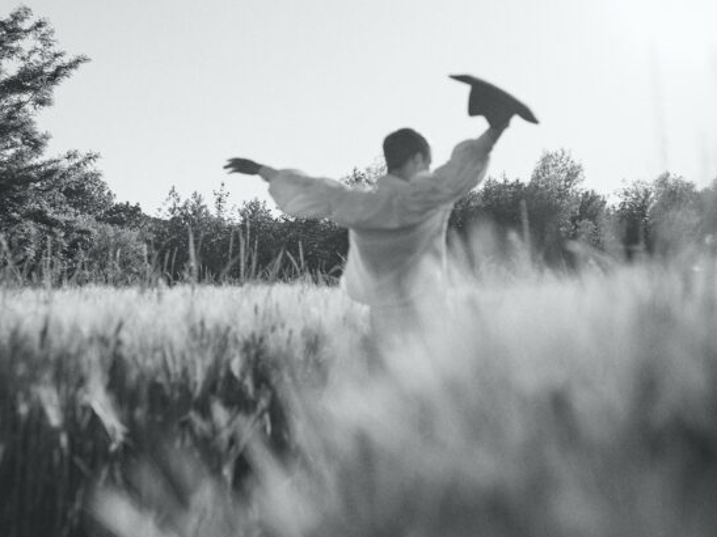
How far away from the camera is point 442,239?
12.4 ft

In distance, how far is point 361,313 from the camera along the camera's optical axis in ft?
12.8

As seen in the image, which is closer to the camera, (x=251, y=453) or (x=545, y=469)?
(x=545, y=469)

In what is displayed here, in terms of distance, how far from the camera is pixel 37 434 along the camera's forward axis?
4.84 feet

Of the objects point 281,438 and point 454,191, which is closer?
point 281,438

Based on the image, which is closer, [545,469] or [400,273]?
[545,469]

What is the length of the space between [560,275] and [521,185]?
42.1 m

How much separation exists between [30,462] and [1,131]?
89.4 feet

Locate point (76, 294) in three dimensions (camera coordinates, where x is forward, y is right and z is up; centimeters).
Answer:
(352, -173, -16)

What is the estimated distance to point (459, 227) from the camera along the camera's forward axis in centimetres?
3631

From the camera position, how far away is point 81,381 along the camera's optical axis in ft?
5.35

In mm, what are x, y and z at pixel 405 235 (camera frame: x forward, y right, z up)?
(3634, 283, 203)

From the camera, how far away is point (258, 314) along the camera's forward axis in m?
2.75

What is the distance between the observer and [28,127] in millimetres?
24703

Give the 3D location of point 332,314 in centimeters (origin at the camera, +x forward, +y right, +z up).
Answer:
(328, -15, -26)

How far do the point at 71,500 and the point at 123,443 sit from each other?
186 mm

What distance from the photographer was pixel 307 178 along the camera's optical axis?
3.59m

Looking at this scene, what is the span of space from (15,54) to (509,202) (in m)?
28.4

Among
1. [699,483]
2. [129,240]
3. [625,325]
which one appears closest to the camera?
[699,483]

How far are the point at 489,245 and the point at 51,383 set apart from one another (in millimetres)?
1844

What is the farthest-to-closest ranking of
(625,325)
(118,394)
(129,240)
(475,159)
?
(129,240), (475,159), (118,394), (625,325)

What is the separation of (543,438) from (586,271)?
5.04 ft

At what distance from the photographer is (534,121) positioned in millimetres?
3132
